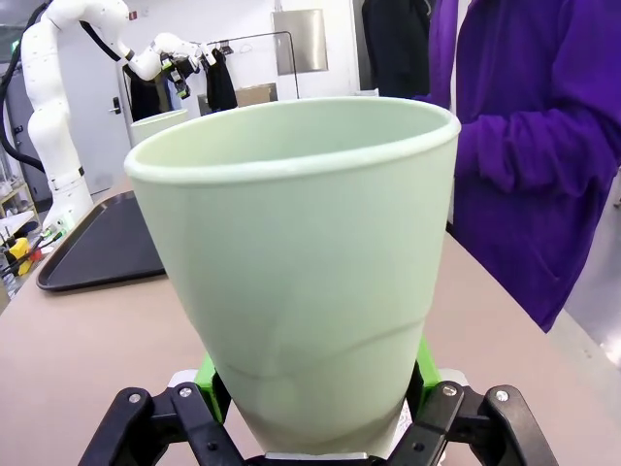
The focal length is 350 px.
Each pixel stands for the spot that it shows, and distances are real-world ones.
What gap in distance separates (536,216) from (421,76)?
5.904 feet

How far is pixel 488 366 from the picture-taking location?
0.217m

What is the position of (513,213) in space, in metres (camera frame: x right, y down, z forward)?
(0.286, -0.042, 0.455)

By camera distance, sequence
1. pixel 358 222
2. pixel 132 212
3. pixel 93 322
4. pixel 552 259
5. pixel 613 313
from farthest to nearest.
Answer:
pixel 613 313 → pixel 132 212 → pixel 552 259 → pixel 93 322 → pixel 358 222

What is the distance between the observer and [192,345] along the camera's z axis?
0.274 metres

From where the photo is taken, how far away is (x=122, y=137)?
363.0 centimetres

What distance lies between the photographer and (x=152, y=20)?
10.586ft

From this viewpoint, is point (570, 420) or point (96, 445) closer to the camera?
point (96, 445)

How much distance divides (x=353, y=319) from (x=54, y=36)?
3.409ft

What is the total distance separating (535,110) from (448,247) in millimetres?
250

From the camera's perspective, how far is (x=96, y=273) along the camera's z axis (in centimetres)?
38.8

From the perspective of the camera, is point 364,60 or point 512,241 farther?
point 364,60

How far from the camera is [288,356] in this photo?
0.244 feet

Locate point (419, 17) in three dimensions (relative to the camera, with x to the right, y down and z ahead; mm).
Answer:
(652, -1411, 1843)

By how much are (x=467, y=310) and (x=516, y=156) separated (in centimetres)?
24.3

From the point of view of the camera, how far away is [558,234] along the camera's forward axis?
1.416ft

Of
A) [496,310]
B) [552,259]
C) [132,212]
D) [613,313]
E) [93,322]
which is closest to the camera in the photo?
[496,310]

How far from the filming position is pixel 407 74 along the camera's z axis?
6.317 ft

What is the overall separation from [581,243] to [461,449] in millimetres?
434

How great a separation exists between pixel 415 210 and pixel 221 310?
43mm

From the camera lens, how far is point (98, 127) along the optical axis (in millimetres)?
3501

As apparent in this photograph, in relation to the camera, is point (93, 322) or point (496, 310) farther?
point (93, 322)

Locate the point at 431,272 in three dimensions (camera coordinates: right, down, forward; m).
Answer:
(0.026, 0.007, 0.077)
